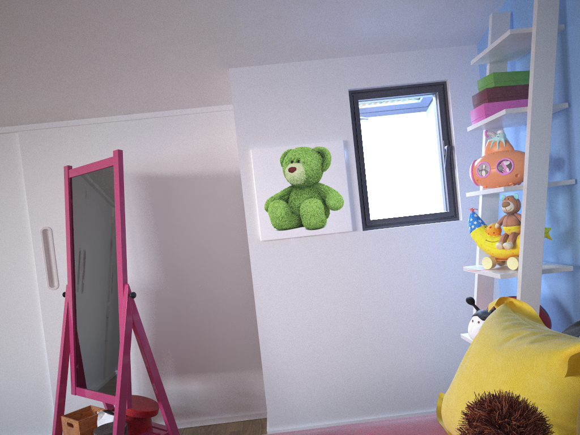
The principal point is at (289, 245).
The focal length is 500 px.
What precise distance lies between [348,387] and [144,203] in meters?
1.47

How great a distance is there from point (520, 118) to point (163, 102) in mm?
1736

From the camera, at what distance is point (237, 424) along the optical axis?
278 centimetres

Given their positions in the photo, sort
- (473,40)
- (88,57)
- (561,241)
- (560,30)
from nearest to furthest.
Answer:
(560,30), (561,241), (88,57), (473,40)

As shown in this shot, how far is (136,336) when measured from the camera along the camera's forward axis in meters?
2.23

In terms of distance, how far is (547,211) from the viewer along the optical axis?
1.98 metres

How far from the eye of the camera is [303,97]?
2417 millimetres

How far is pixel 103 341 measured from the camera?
2.32m

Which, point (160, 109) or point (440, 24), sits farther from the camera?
point (160, 109)

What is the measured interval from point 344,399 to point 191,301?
0.99 m

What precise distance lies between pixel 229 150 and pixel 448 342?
5.04ft

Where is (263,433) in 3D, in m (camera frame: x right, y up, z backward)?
(-0.14, -0.99, -2.63)

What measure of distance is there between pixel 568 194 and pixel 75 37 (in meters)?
2.01

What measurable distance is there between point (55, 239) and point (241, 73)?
136cm

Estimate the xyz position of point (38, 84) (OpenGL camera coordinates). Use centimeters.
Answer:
(-117, 75, -234)

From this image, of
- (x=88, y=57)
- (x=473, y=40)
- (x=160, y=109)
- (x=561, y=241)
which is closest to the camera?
(x=561, y=241)

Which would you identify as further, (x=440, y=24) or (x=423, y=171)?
(x=423, y=171)

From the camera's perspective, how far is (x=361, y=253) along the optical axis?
2.46 metres

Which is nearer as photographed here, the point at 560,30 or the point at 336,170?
the point at 560,30

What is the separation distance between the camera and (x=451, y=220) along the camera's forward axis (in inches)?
98.6

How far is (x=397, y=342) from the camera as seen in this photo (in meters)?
2.48

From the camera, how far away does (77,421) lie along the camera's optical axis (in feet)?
7.64

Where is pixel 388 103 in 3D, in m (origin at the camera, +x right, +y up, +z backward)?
(0.49, 0.70, -2.49)
